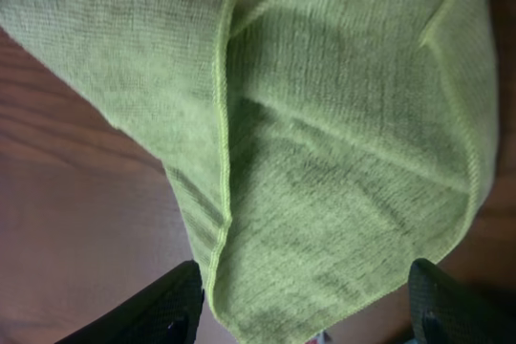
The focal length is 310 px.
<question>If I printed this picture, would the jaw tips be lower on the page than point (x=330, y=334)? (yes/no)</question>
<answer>no</answer>
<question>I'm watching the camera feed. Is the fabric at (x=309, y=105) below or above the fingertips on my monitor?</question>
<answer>above</answer>
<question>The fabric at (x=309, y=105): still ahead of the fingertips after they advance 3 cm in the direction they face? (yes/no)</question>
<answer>yes</answer>
